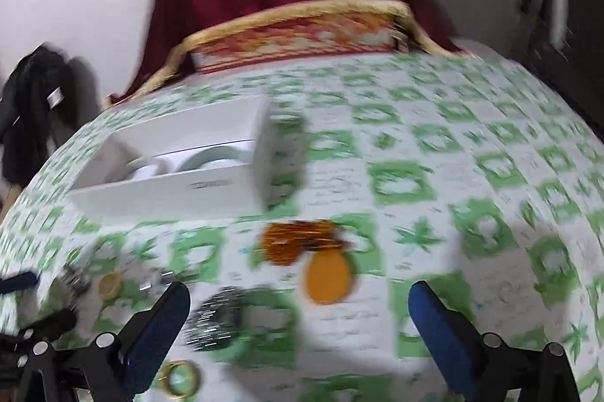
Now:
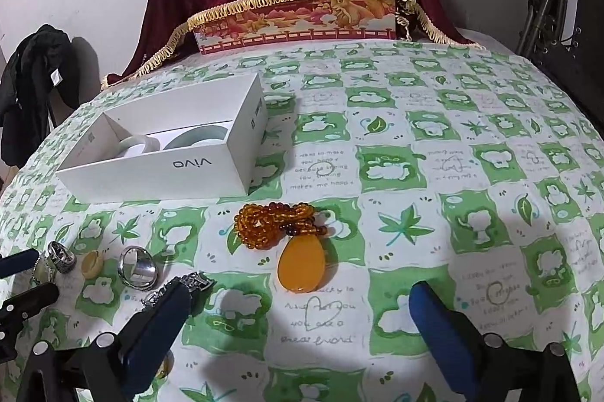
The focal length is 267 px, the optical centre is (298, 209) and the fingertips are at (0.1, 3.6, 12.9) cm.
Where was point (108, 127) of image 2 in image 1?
[116, 148]
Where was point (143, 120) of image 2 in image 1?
[152, 141]
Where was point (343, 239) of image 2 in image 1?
[362, 252]
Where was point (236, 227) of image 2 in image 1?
[258, 245]
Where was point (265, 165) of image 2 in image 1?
[280, 184]
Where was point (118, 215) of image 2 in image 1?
[134, 236]
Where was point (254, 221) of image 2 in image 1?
[276, 239]
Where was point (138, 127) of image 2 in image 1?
[148, 148]
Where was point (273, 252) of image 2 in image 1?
[297, 268]
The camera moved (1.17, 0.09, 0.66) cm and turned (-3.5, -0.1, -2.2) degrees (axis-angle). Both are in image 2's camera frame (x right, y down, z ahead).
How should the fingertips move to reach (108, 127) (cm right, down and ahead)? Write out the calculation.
Match in image 1: (116, 148)
Lens distortion: too large to triangulate
Estimated depth ≈ 23.0 cm
Right of the camera ≈ -21.1 cm
Down from the camera ≈ -9.2 cm
From the fingertips = (right, down, depth) − fingertips = (-21.1, -9.2, 23.0) − (0.1, 3.6, 12.9) = (-21.2, -12.8, 10.1) cm
Between the fingers? no
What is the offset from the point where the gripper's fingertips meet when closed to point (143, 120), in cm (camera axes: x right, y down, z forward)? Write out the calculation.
Match in image 1: (152, 141)
Lens distortion: too large to triangulate
Estimated depth ≈ 23.1 cm
Right of the camera ≈ -16.0 cm
Down from the camera ≈ -9.3 cm
From the fingertips = (right, down, depth) − fingertips = (-16.0, -9.3, 23.1) − (0.1, 3.6, 12.9) = (-16.1, -12.9, 10.2) cm
Between the fingers? no
